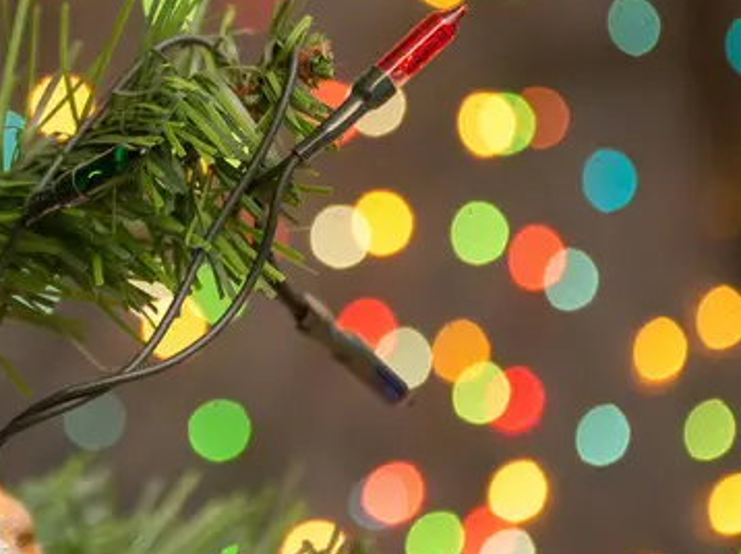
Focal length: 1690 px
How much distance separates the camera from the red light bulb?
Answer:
27.6 cm
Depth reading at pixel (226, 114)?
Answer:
28.0 cm
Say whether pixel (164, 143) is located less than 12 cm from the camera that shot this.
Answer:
no
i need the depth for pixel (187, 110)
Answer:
27.6 cm
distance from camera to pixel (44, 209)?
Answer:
28.9 cm
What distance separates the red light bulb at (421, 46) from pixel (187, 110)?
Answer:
4.0 cm
